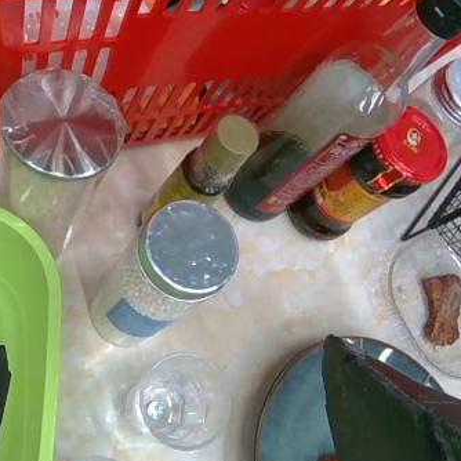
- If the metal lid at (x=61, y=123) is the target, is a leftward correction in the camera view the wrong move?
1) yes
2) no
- 2
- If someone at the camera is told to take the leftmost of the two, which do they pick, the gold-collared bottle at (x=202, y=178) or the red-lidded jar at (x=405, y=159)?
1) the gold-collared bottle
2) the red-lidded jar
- 1
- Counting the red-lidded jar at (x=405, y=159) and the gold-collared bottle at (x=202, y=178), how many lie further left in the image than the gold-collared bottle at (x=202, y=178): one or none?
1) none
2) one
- 1
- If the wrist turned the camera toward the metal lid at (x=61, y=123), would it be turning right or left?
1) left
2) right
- 1
